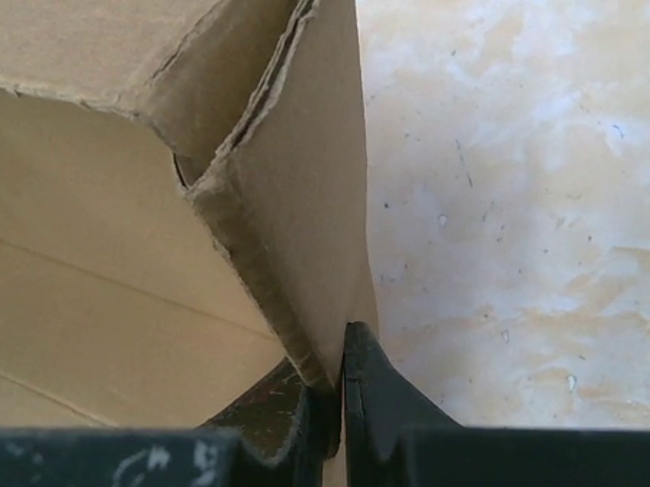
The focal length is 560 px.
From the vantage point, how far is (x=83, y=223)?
0.240 meters

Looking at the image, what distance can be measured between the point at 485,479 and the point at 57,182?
0.728 ft

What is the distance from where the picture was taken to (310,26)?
0.293ft

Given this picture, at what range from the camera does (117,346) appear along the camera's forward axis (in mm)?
258

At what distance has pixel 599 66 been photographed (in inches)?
9.64

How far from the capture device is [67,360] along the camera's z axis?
0.261 m

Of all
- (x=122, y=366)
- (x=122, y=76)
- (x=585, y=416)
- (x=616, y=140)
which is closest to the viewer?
(x=122, y=76)

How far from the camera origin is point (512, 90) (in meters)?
0.253

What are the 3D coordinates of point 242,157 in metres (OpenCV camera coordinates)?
(-0.011, -0.011, 0.073)

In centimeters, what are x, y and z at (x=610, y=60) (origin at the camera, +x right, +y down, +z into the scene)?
(12.6, -8.1, 24.4)

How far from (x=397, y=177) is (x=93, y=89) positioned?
0.626 feet

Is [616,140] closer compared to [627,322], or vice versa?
[627,322]

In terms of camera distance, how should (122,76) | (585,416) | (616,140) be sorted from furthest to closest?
(616,140), (585,416), (122,76)

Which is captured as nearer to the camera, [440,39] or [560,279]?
[560,279]

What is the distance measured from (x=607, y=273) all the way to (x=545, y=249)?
0.085ft

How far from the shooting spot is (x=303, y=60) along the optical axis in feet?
0.288

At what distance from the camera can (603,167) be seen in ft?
0.757

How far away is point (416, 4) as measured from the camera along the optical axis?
28.1cm

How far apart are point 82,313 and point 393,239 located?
15.2 cm

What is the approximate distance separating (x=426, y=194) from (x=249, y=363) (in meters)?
0.107

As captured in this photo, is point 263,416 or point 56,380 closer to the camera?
point 263,416

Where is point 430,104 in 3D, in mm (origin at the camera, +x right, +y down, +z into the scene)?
(50, -65, 262)

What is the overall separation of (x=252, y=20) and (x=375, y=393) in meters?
0.062
